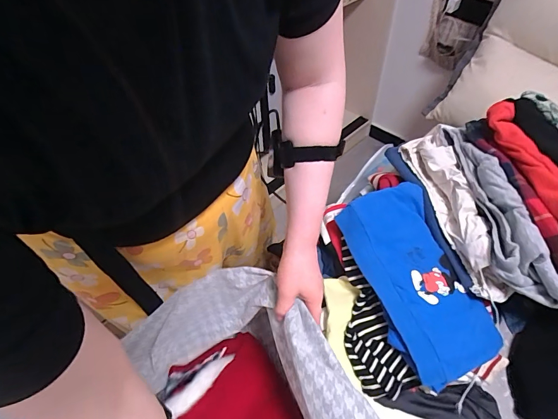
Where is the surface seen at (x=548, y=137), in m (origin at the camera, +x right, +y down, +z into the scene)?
(0.528, -0.141, 0.689)

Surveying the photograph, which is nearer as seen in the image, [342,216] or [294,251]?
[294,251]

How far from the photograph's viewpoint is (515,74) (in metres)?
1.119

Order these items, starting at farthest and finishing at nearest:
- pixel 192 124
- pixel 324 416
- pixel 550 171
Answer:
pixel 550 171, pixel 324 416, pixel 192 124

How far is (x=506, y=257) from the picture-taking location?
60.0 centimetres

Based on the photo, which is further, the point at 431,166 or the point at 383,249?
the point at 431,166

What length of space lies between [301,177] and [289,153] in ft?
0.132

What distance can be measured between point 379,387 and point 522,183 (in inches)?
18.33

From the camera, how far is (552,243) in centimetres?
61.9

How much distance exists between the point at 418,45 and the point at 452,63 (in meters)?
0.185

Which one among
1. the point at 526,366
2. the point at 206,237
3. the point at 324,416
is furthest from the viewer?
the point at 526,366

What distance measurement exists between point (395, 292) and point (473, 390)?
26.6 cm

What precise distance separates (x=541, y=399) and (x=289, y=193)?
0.661 m

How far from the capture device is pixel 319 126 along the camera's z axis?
1.484 ft

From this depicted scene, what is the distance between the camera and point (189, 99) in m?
0.281

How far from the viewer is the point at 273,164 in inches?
20.99

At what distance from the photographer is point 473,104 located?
1186mm

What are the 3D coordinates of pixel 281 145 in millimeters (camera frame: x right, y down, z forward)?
(3, -88, 495)

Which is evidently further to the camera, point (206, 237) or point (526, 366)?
point (526, 366)

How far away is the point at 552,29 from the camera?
3.542ft

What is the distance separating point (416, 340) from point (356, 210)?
25.5 centimetres

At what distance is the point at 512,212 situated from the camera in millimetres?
657

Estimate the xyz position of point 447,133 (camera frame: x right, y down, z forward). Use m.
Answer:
(0.381, -0.171, 0.797)
